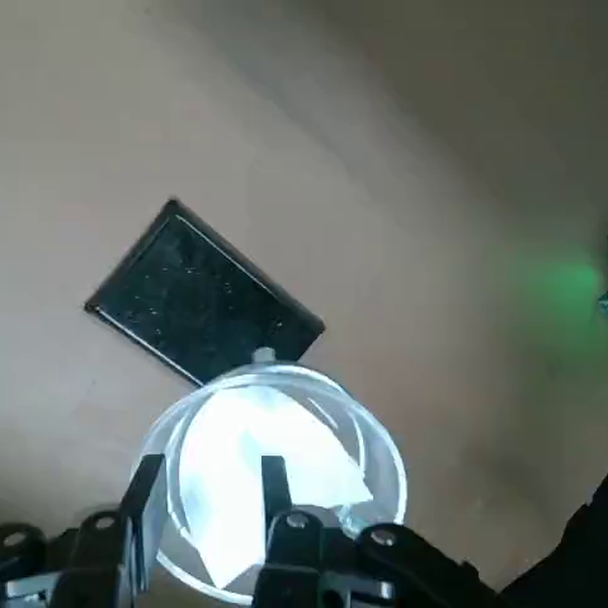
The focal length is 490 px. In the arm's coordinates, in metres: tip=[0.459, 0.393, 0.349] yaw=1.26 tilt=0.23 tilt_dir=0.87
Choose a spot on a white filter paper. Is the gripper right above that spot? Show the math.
White filter paper: at (243, 457)
Where the gripper would land: (207, 448)
Error right in the picture ≈ 0.013 m
Error up in the picture ≈ -0.003 m
Picture right, in the arm's axes = (cos(yaw), sin(yaw)) = (cos(1.26), sin(1.26)) = (0.306, 0.952)
Picture up, in the arm's axes = (-sin(yaw), cos(yaw)) = (-0.952, 0.306)
Move = error right × picture right + error up × picture up = 0.013 × (0.306, 0.952) + (-0.003) × (-0.952, 0.306) = (0.007, 0.011) m
New position = tip + move = (0.459, 0.393) + (0.007, 0.011) = (0.466, 0.404) m
Distance to move = √(0.007² + 0.011²) = 0.013 m
Lined up (within 0.02 m)? 0.013 < 0.02, so yes
